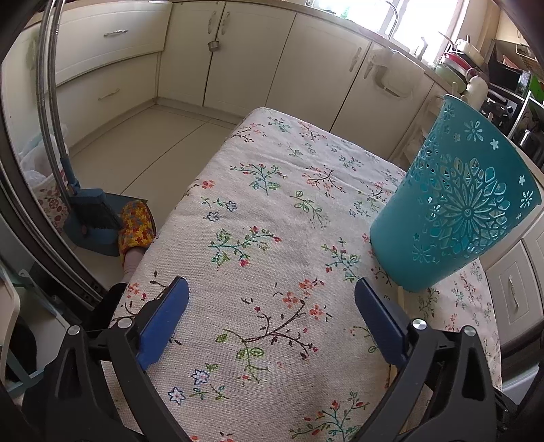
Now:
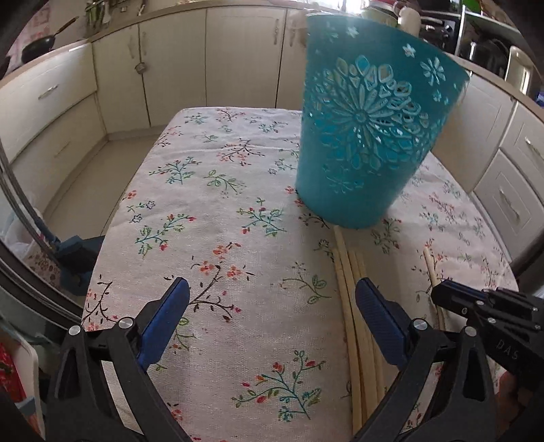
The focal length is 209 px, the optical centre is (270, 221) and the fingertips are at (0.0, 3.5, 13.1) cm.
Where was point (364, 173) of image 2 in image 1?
[445, 253]
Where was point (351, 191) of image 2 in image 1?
[426, 263]
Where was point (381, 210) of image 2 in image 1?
[433, 281]
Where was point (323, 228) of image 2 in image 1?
[387, 284]
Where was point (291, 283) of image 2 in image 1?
[359, 331]
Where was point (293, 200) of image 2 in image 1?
[367, 249]
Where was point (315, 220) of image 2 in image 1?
[382, 275]
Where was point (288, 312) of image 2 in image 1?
[352, 357]
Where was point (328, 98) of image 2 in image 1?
[450, 184]
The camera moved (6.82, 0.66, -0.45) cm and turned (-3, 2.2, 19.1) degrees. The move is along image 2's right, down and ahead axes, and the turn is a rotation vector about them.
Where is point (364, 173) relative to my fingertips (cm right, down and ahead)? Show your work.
Match in image 1: (445, 253)
Lens distortion: too large to triangulate
Estimated depth ≈ 13.1 cm
Right of the camera ≈ 6.4 cm
Down from the camera ≈ -3.3 cm
Offset = (right, down, depth) - fingertips = (6.4, -3.3, 13.1) - (0.0, 3.5, 13.1) = (6.4, -6.8, 0.0) cm
Would the fingertips close on that exact spot? no
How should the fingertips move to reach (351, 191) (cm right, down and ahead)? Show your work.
Match in image 1: (426, 263)
Lens distortion: too large to triangulate
Estimated depth ≈ 14.8 cm
Right of the camera ≈ 6.1 cm
Down from the camera ≈ -2.3 cm
Offset = (right, down, depth) - fingertips = (6.1, -2.3, 14.8) - (0.0, 3.5, 13.1) = (6.1, -5.8, 1.7) cm
Would the fingertips close on that exact spot? no
